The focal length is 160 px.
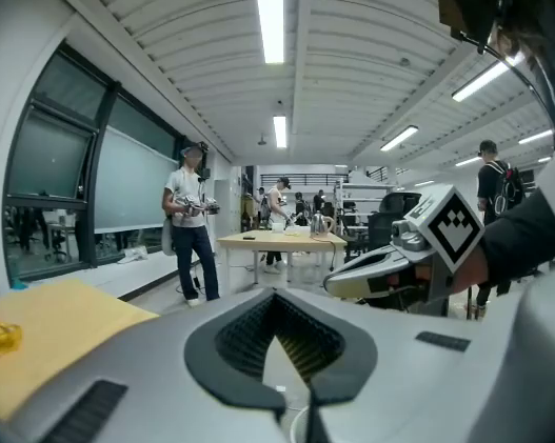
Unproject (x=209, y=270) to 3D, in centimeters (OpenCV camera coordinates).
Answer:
(-70.2, 51.6, 153.6)

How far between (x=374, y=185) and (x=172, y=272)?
533.4cm

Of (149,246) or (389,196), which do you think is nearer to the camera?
(389,196)

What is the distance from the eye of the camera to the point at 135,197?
5.832 ft

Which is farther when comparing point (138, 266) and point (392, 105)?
point (392, 105)

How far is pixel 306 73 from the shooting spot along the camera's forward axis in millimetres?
1663

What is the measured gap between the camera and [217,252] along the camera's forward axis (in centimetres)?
371.9

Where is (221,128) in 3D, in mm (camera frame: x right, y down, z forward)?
(-1249, -2069, 3122)

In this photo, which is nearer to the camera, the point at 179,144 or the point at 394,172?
the point at 179,144

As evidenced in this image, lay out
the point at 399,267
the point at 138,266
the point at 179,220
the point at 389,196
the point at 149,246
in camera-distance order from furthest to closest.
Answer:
the point at 149,246
the point at 138,266
the point at 179,220
the point at 389,196
the point at 399,267

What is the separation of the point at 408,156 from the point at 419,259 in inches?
232.22

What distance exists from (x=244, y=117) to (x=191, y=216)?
2502mm

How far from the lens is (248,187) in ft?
18.238

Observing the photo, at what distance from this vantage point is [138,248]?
1785 mm

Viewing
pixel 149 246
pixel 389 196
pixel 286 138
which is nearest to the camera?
pixel 389 196

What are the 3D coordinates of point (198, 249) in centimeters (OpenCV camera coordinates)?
(-79.5, 29.3, 150.2)

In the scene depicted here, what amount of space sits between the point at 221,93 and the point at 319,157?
3.430m

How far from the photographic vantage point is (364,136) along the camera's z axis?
333.8 centimetres

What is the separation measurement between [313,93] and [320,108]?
46.7cm

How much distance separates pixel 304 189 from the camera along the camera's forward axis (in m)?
5.344

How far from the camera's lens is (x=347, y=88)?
1911 millimetres

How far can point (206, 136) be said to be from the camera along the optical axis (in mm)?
3016

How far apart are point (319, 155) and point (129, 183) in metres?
4.741
